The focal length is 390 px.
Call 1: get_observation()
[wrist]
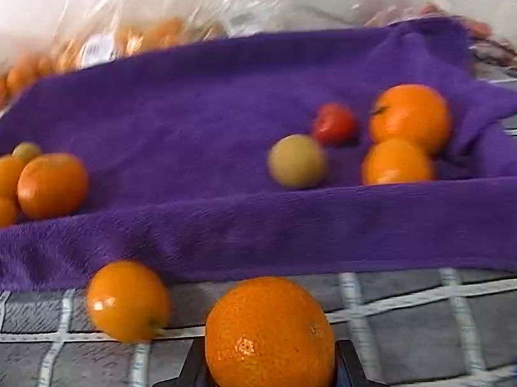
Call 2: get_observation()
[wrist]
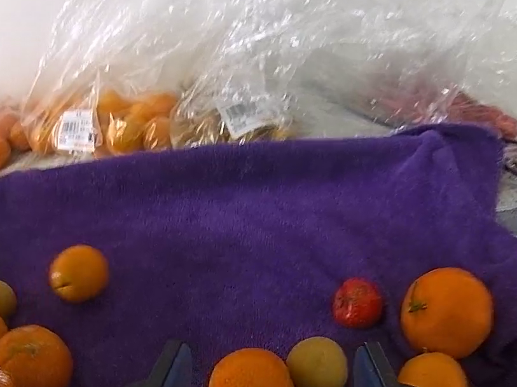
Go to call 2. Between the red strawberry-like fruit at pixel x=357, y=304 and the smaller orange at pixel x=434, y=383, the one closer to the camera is the smaller orange.
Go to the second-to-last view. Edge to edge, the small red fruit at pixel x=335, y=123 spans 2.4 cm.
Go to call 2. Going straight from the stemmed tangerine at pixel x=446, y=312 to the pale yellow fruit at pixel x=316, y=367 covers 5.9 cm.
